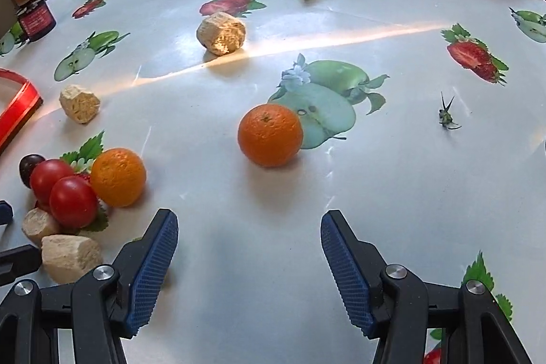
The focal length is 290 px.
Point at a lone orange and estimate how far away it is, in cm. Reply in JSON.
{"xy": [269, 135], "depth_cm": 15.4}
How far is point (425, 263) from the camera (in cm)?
12.2
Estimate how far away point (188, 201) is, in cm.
16.5
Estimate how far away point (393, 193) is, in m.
0.150
